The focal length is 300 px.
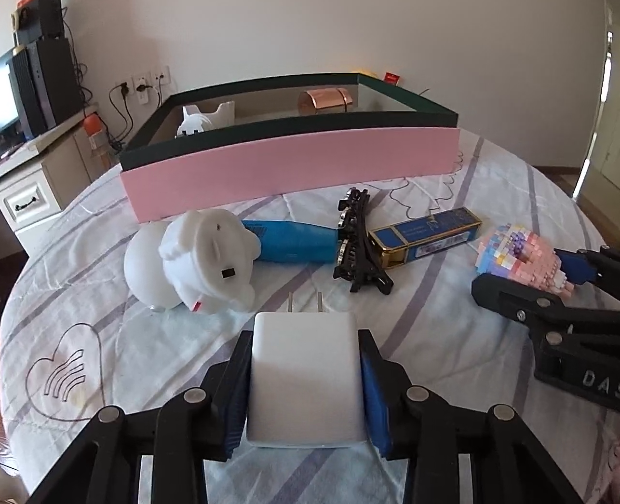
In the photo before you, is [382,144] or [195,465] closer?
[195,465]

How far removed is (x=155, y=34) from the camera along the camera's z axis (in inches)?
34.16

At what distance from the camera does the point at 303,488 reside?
7.9 centimetres

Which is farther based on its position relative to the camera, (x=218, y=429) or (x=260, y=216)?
(x=260, y=216)

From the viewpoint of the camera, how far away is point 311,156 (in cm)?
21.3

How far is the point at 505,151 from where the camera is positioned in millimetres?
301

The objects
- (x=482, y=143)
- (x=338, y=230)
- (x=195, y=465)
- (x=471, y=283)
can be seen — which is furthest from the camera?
(x=482, y=143)

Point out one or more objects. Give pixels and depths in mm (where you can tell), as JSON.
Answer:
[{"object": "smooth white plug-in charger", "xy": [307, 374], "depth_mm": 95}, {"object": "bright doorway", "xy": [606, 77]}, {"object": "bedspread", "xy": [430, 345], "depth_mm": 124}]

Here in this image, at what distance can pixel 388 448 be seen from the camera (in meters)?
0.062

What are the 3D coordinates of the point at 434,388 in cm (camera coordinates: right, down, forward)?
(5.2, 5.7, 10.7)

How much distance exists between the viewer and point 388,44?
3.732 ft

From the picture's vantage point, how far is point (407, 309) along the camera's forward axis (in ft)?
0.462

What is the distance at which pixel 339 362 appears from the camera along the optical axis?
0.098m

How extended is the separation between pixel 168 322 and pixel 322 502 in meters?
0.110

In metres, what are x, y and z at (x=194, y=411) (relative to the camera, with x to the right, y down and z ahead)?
(-0.031, 0.043, 0.067)

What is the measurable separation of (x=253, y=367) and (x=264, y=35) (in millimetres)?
1340

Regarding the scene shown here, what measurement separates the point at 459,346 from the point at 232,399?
103 millimetres

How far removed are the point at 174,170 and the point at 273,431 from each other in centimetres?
18.1
